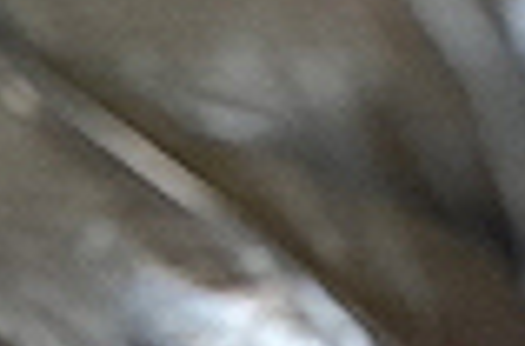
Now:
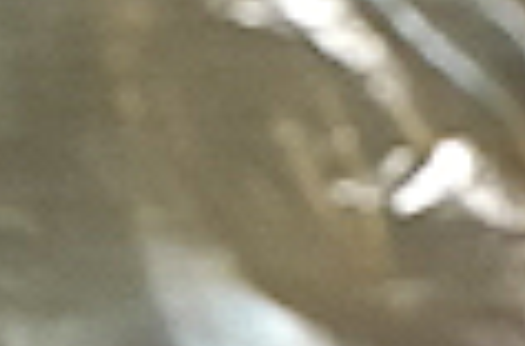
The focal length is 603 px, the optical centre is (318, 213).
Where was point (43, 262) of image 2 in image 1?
out of view
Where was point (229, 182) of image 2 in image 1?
out of view
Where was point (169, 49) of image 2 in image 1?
out of view
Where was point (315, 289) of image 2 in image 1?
out of view
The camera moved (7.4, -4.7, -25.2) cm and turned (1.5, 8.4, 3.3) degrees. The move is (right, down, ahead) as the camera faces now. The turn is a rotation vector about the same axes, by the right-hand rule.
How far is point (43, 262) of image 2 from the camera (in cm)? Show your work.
Match in image 1: out of view, so can't triangulate
Depth ≈ 15.9 cm
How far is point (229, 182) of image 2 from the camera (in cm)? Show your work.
Match in image 1: out of view, so can't triangulate
Depth ≈ 15.7 cm
